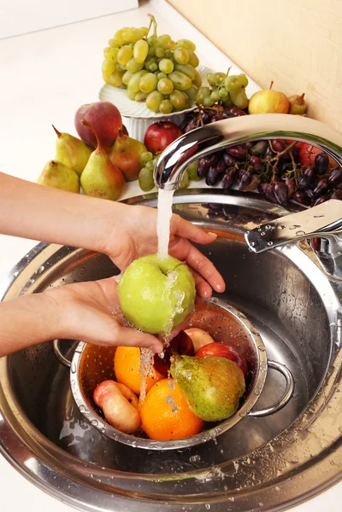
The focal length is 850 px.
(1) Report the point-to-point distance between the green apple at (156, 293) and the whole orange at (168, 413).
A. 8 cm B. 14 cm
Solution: B.
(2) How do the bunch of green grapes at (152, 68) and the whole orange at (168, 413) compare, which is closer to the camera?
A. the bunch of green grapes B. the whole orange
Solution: B.
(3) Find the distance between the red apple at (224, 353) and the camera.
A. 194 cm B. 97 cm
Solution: B.
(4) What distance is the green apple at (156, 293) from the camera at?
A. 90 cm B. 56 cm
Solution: A.
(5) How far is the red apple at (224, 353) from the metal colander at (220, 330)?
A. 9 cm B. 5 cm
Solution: A.
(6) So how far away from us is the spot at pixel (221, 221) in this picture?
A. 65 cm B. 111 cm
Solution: B.
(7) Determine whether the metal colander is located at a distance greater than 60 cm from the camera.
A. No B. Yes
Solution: B.
